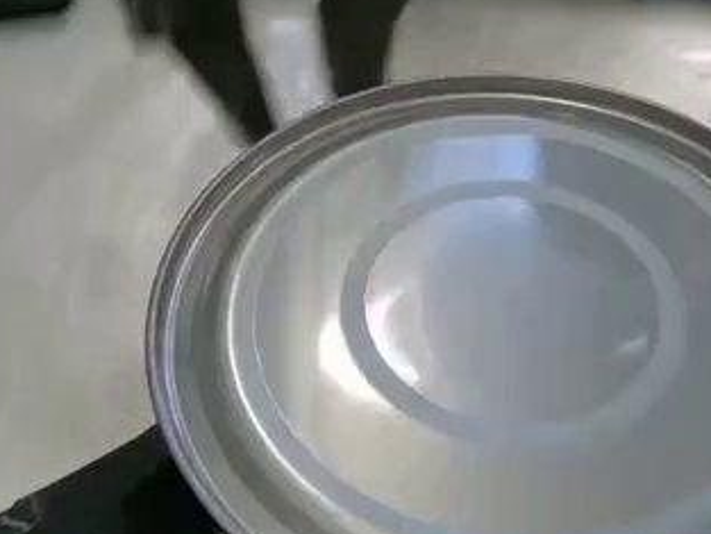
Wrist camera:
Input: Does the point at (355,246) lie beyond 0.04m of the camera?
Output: Yep.
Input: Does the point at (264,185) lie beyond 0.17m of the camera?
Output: Nope.
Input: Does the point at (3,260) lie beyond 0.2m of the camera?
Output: Yep.
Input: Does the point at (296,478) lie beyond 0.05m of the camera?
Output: Yep.
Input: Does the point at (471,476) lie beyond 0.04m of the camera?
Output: Yep.
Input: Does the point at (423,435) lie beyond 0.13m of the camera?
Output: Nope.
